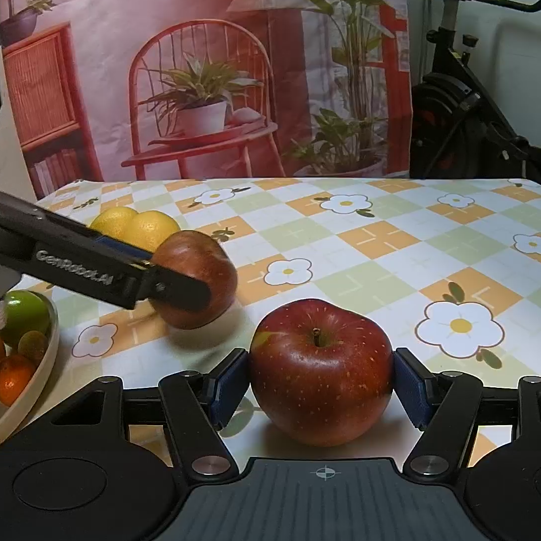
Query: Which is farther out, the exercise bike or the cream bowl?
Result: the exercise bike
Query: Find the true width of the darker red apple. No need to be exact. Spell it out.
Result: five centimetres
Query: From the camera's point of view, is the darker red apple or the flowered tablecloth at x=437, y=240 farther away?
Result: the flowered tablecloth
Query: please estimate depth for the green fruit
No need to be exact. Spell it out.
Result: twenty-one centimetres
